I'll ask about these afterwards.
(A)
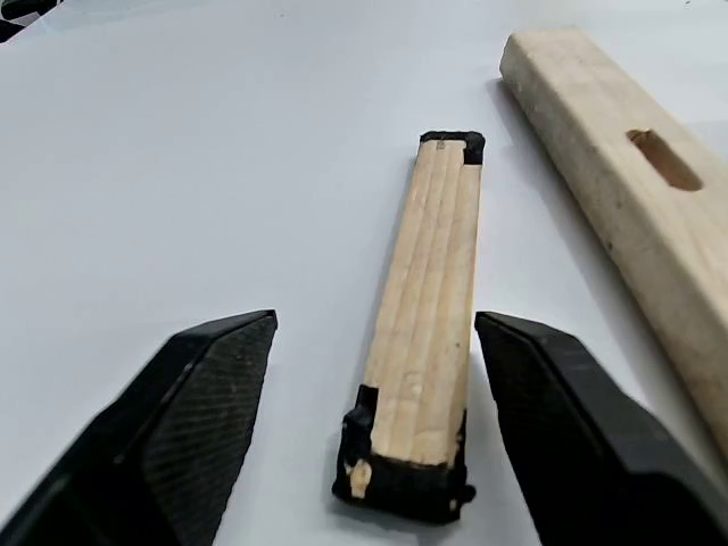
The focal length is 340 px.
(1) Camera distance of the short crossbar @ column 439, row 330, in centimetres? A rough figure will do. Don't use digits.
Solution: nine centimetres
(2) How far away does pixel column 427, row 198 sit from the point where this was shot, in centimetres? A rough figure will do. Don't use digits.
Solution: eleven centimetres
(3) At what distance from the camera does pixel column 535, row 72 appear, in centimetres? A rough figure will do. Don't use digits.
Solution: fourteen centimetres
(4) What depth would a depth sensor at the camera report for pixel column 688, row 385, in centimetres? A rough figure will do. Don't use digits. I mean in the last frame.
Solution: eight centimetres
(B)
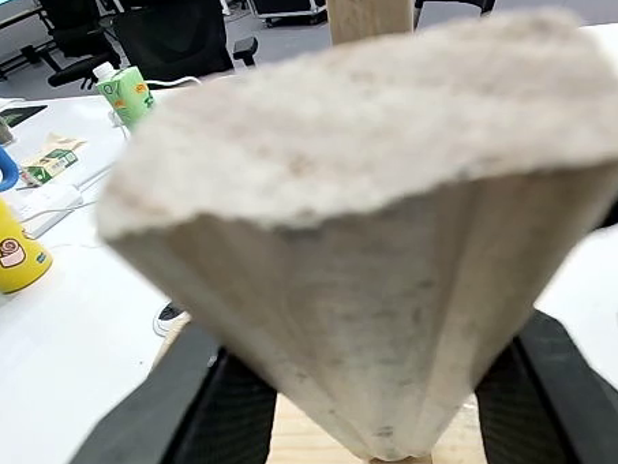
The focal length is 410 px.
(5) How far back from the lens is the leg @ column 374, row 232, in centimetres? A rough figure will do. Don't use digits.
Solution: four centimetres
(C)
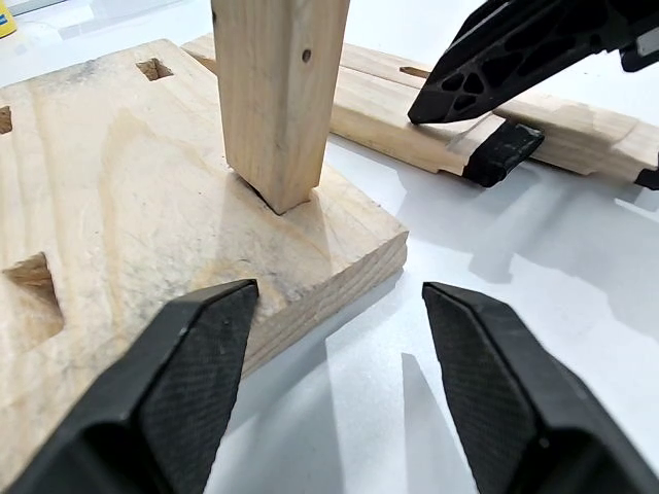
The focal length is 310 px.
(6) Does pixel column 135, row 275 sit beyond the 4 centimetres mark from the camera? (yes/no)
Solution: yes
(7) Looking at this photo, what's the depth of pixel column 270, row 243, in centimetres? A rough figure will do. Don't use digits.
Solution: eleven centimetres
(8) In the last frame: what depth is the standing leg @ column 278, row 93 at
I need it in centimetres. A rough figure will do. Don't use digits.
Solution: nine centimetres
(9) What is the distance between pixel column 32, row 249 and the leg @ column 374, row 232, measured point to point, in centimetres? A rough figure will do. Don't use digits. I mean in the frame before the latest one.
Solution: forty-nine centimetres
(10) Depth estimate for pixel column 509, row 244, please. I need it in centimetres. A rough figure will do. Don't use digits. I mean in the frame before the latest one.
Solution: four centimetres
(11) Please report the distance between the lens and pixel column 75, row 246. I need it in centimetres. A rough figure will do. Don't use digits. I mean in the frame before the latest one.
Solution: forty-seven centimetres
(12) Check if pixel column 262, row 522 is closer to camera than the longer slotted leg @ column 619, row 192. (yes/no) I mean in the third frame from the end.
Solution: yes
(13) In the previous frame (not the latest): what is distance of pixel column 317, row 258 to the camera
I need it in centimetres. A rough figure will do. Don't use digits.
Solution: four centimetres
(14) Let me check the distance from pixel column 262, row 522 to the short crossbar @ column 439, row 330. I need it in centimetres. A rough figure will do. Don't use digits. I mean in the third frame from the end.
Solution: six centimetres
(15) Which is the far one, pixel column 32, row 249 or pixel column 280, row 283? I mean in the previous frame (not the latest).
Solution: pixel column 32, row 249
